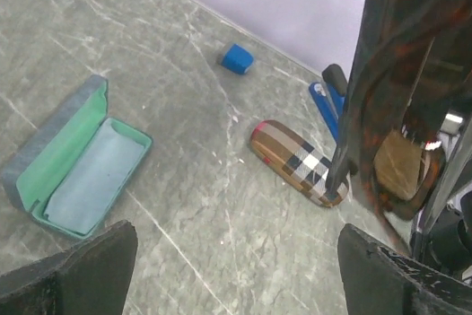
What's the fingertip-to-target distance if the target is the plaid case at (290,155)?
[1] 6.6 in
[2] 10.1 in
[3] 15.6 in
[3] 15.6 in
Where does the light-blue cloth at (86,191) sit laterally compared with the fingertips?
[1] right by 7.2 in
[2] left by 7.2 in
[2] left by 7.2 in
